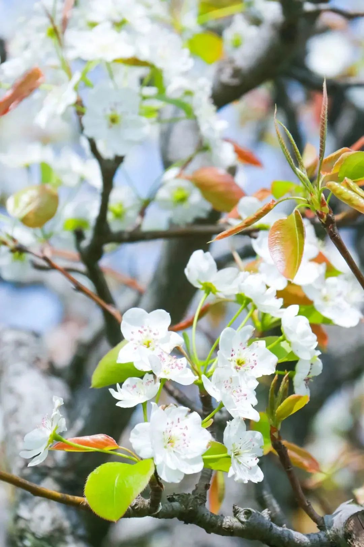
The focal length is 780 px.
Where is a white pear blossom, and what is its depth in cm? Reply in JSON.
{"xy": [172, 441], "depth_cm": 33.1}
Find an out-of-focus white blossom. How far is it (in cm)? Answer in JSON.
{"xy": [43, 435], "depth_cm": 34.3}
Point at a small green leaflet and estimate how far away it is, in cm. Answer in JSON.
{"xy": [113, 369], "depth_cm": 38.0}
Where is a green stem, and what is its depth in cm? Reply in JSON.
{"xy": [92, 449], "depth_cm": 33.9}
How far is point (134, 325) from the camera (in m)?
0.371
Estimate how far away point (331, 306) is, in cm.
43.7
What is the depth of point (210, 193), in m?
0.550
